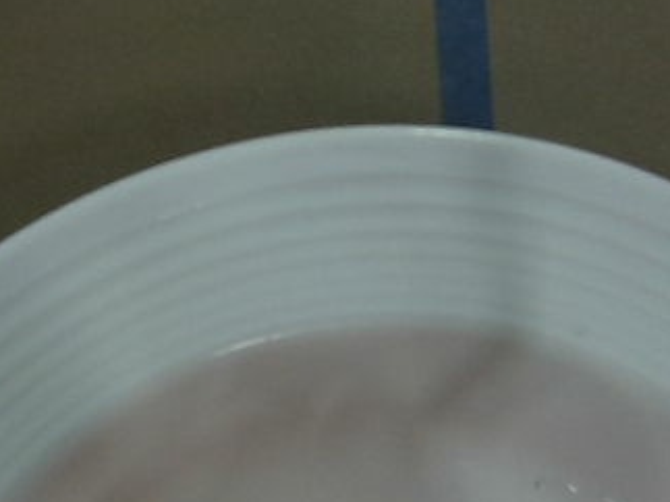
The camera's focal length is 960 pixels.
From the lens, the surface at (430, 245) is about 152 mm away.
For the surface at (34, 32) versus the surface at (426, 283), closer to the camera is the surface at (426, 283).
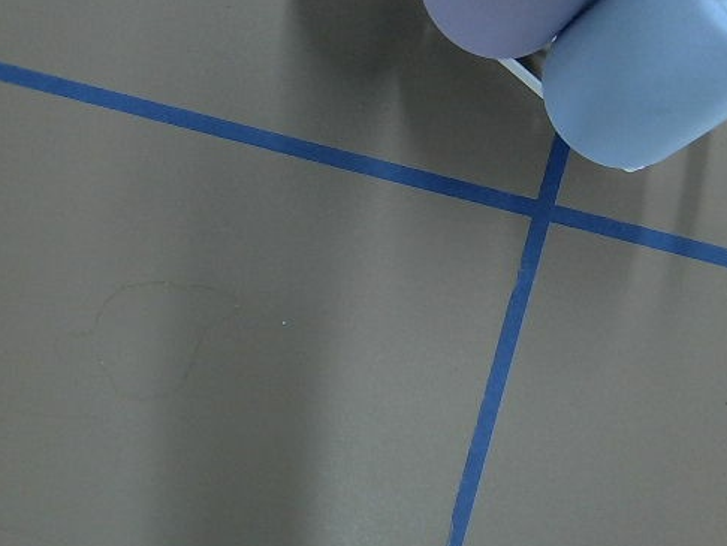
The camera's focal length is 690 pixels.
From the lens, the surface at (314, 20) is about 389 mm away.
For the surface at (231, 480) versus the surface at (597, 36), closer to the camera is the surface at (597, 36).
